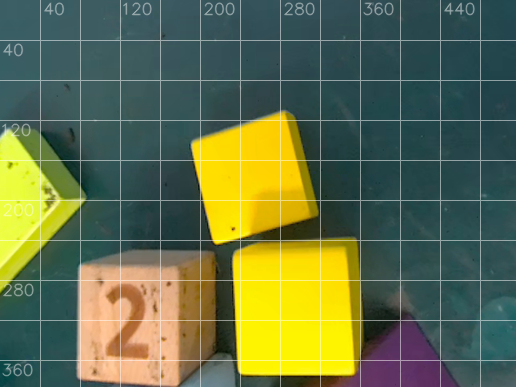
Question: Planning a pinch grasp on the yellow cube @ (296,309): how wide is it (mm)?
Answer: About 32mm

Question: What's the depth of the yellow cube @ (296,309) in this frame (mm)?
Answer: About 136mm

